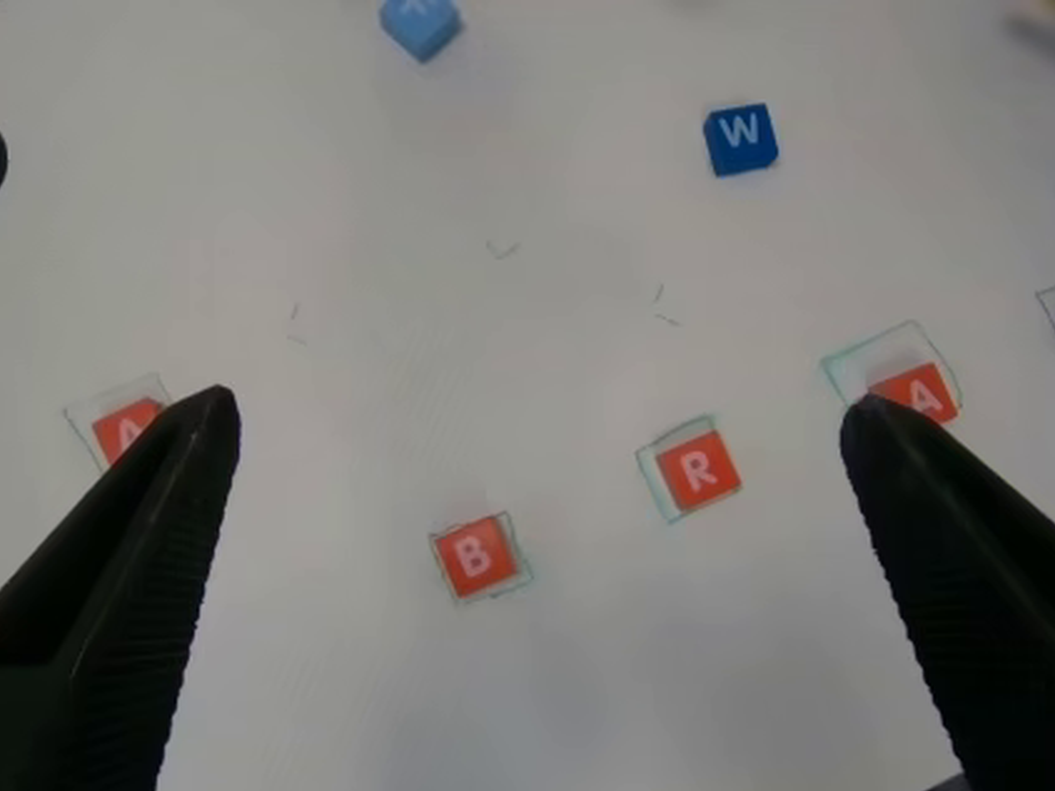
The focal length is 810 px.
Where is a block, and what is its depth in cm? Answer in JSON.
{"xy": [739, 128], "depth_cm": 40.8}
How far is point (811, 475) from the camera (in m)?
0.40
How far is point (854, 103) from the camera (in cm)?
42.9
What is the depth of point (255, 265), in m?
0.41
